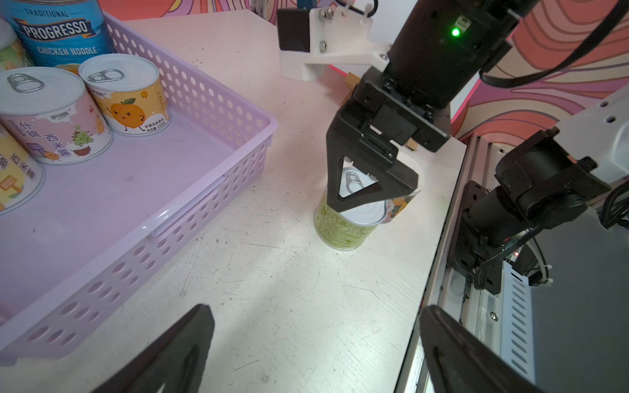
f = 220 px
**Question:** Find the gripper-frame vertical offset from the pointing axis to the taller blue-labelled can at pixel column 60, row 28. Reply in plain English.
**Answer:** You'd move 12.8 centimeters up.

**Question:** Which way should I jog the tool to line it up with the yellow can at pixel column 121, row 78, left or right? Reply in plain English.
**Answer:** I'm going with left.

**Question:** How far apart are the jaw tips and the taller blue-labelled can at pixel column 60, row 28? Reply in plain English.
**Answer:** The gap is 36.7 centimeters.

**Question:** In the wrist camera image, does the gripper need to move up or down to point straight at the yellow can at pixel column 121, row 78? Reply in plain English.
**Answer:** Should be up.

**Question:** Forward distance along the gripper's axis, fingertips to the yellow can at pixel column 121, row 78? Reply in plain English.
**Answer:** I'd say 22.0 centimeters.

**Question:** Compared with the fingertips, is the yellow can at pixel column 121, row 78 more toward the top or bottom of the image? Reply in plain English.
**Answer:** The yellow can at pixel column 121, row 78 is closer to the top edge than the fingertips.

